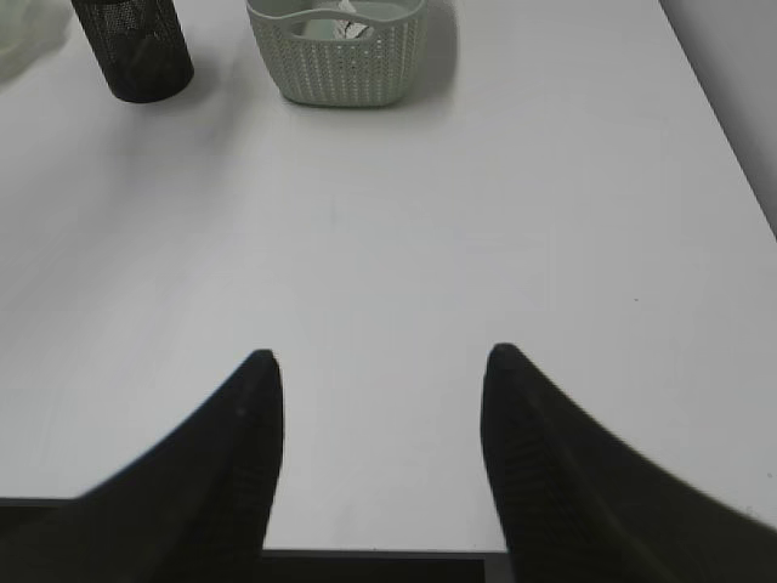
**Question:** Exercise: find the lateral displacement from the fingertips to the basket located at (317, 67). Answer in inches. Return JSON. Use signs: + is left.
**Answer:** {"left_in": 1.9}

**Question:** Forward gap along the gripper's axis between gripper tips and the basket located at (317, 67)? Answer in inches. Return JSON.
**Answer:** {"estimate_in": 16.2}

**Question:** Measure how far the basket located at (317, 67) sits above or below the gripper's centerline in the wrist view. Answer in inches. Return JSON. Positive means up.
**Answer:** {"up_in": 0.8}

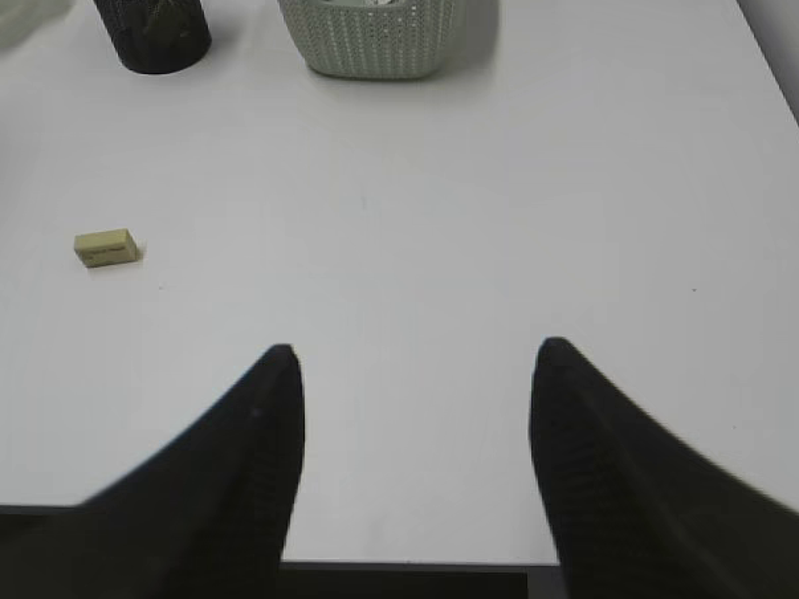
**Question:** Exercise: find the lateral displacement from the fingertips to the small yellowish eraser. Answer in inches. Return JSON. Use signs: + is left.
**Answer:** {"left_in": 7.3}

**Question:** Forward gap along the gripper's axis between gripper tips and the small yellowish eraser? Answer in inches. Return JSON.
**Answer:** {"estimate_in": 10.9}

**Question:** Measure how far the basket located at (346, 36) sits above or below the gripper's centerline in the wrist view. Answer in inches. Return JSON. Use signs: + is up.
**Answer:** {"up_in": 0.8}

